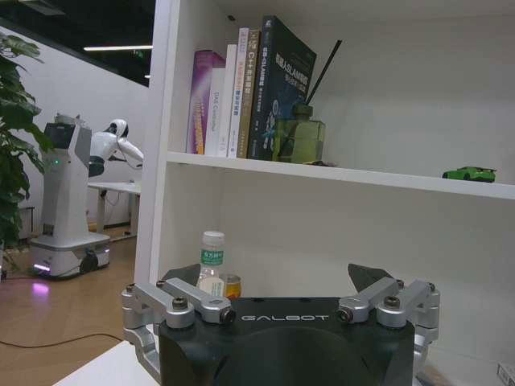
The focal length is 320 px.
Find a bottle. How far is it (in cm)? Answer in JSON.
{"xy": [212, 253], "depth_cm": 58.0}
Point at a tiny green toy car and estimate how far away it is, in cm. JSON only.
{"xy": [469, 173], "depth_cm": 46.9}
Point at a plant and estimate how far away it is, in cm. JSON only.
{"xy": [18, 110], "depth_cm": 187.8}
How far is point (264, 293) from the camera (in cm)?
78.6
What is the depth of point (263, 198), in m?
0.774
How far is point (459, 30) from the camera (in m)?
0.614
